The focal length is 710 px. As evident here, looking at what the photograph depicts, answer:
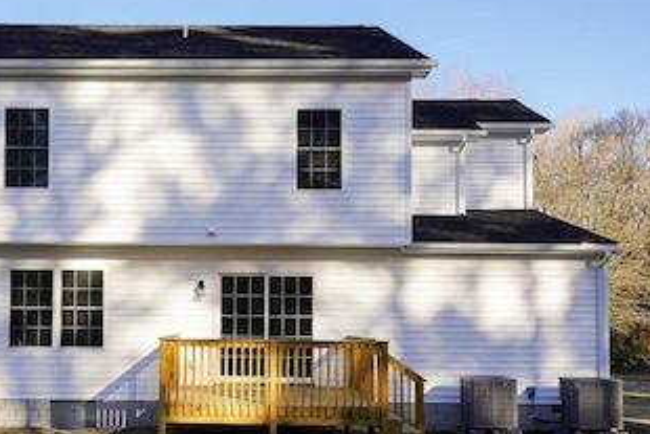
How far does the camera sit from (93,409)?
487 inches

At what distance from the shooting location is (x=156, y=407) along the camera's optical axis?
1242 cm

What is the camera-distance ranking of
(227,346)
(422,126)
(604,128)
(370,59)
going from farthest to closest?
1. (604,128)
2. (422,126)
3. (370,59)
4. (227,346)

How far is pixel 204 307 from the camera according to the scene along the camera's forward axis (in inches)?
511

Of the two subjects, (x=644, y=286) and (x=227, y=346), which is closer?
(x=227, y=346)

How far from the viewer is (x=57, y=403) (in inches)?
485

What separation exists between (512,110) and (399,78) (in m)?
5.90

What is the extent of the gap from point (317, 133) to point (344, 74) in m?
1.15

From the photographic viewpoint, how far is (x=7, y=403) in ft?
40.0

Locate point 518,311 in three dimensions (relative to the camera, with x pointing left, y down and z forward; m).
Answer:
(-3.59, 1.81, 13.91)

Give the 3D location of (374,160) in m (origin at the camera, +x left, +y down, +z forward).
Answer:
(-0.84, -1.01, 13.38)

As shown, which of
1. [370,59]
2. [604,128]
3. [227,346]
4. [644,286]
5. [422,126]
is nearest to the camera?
[227,346]

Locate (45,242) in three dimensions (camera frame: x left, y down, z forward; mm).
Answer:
(5054, 435, 12225)

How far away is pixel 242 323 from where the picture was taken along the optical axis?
13.0 m

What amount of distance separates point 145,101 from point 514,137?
8.90 meters

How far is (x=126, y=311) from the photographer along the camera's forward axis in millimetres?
12725

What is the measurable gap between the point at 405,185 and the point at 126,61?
553cm

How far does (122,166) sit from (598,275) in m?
9.08

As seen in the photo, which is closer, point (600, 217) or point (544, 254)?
point (544, 254)

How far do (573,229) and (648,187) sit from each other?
93.9 feet

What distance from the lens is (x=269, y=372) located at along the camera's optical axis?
10.9m

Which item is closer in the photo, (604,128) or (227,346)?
(227,346)

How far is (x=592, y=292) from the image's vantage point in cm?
1407
